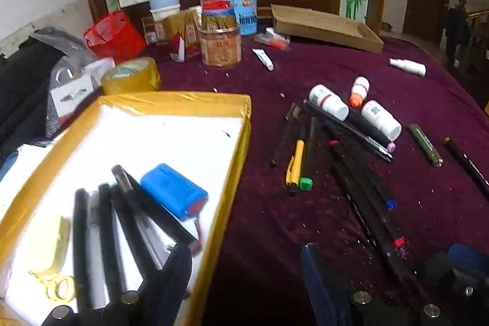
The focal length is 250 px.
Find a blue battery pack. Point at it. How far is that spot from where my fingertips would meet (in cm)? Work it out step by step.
Where the fingertips would meet: pixel (245, 249), depth ~ 13.1 cm
Blue battery pack: pixel (174, 191), depth ~ 22.0 cm
Ahead = object depth - fingertip depth = 22.0 - 13.1 = 8.9 cm
Right of the fingertips ~ -6.4 cm
Down from the fingertips ~ -2.9 cm
Straight-line distance = sqrt(ahead**2 + right**2 + down**2) = sqrt(8.9**2 + (-6.4)**2 + (-2.9)**2) = 11.3 cm
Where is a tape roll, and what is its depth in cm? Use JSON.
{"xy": [132, 76], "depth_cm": 36.4}
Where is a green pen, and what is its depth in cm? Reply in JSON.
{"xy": [425, 139], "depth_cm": 29.1}
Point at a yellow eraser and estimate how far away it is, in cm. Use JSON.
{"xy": [49, 245], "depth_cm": 17.8}
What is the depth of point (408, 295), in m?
0.172
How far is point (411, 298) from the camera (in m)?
0.170
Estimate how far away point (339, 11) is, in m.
1.047
